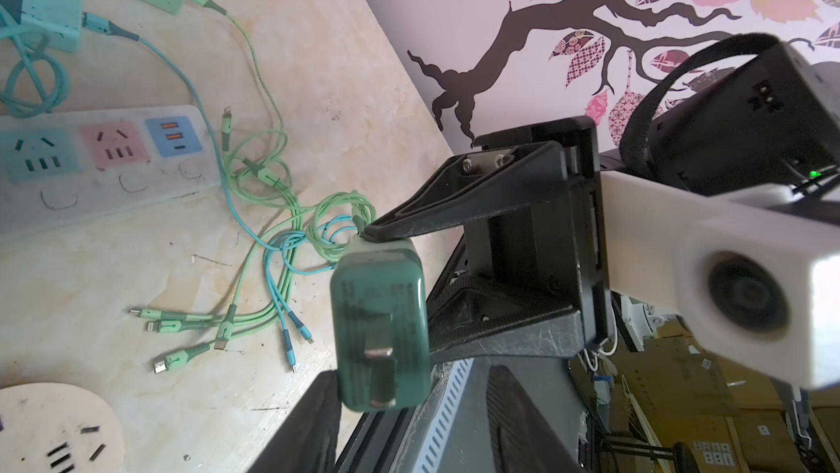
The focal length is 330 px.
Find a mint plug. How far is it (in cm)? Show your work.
Pixel: (379, 329)
Edges: (334, 328), (426, 319)
Size in pixels = √((426 − 334)² + (328 − 319)²) = 92 px
True size ≈ 2.6 cm
Distance = focal length × true size / size in pixels = 330 × 2.6 / 92 = 9.3 cm
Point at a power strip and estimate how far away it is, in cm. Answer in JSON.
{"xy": [93, 188], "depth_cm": 23.6}
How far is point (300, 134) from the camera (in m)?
0.432
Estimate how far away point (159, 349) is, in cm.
25.9
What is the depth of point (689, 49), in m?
0.563
